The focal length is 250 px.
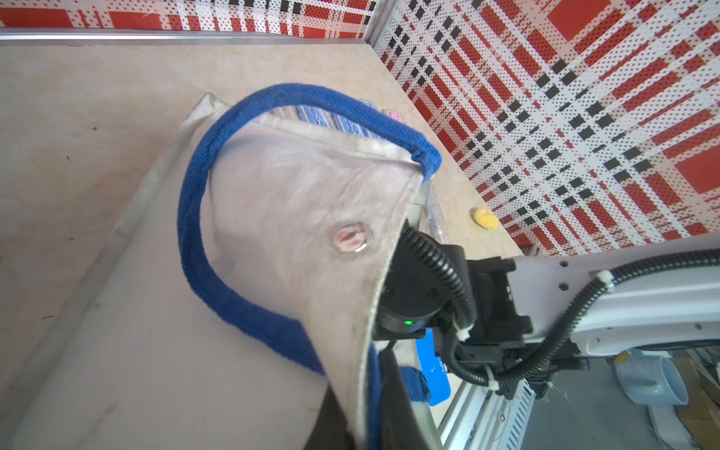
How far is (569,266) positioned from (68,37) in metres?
0.67

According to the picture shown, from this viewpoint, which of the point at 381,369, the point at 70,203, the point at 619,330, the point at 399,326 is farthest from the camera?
the point at 70,203

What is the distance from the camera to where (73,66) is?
343 millimetres

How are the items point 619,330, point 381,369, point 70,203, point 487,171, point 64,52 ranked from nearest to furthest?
point 381,369 < point 619,330 < point 70,203 < point 64,52 < point 487,171

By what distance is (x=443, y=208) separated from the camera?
58.1cm

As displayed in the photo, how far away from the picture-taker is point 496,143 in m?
0.68

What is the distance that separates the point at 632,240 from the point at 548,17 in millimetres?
494

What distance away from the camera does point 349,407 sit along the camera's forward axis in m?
0.07

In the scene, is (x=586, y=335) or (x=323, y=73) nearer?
(x=586, y=335)

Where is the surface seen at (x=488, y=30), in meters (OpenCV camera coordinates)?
(0.297, -0.422, 0.591)

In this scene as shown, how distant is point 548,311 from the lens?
0.18m

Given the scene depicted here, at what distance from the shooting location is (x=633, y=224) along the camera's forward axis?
556mm

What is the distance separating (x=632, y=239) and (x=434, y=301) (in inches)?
28.01

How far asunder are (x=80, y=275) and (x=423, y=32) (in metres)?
0.83

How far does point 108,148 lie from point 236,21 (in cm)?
36.8

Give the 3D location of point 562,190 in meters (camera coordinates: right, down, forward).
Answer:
(0.496, -0.073, 0.621)

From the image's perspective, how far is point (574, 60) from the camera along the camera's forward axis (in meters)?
0.52

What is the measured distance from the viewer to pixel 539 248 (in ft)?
2.33

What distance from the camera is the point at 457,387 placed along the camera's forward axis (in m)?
0.41

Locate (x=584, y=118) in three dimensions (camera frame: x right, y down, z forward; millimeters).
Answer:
(480, -209, 541)

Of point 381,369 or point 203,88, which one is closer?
point 381,369

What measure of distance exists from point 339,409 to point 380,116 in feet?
0.36

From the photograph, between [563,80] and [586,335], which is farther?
[563,80]
